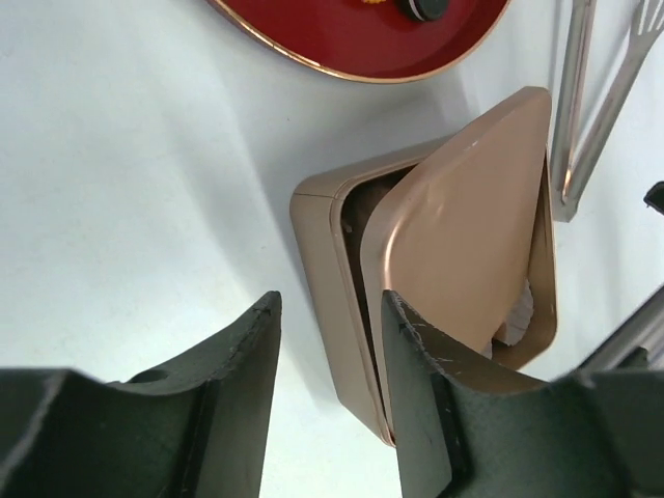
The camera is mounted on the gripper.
Q1. A hand reaching in from which edge of the photo is less likely to knock the lid located at column 446, row 243, right or left?
A1. left

Q2. If I push the tan box located at column 439, row 222 from its right side, will it move away from the centre or toward the centre of the photo?
A2. toward the centre

Q3. If the two vertical halves of the frame changed places, would the part of the tan box located at column 439, row 222 be found to the right of the centre line?
A3. no

